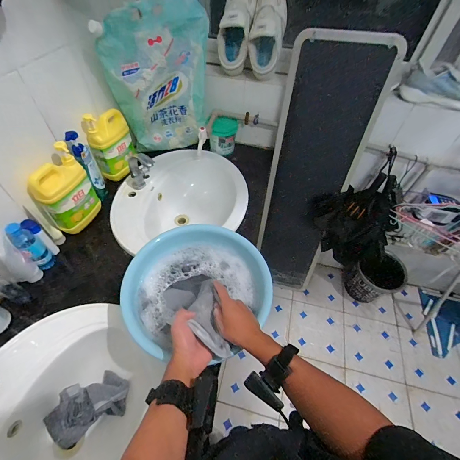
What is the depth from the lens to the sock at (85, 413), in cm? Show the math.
Edge pixels: (47, 431), (128, 380)
Actual span parallel to the image plane ≈ 22.7 cm
Span in pixels = √((128 - 47)² + (431 - 380)²) = 96 px
Focal length ≈ 260 px
Depth = focal length · actual span / span in pixels = 260 · 22.7 / 96 = 61.5 cm
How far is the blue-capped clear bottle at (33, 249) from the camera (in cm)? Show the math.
Edge pixels: (7, 225), (53, 265)
Actual span parallel to the image plane ≈ 16.2 cm
Span in pixels = √((53 - 7)² + (265 - 225)²) = 61 px
Depth = focal length · actual span / span in pixels = 260 · 16.2 / 61 = 69.0 cm
